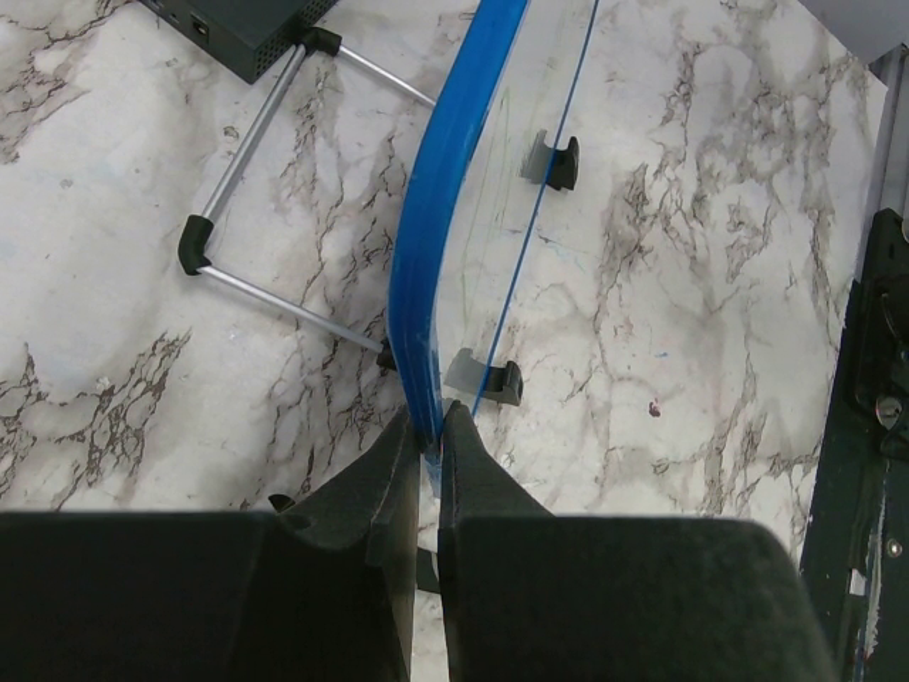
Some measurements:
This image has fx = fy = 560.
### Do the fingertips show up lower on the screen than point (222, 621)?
no

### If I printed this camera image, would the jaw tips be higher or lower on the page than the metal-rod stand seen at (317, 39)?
lower

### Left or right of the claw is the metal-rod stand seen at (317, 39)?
left

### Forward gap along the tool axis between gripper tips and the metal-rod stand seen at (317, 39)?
22.9 cm

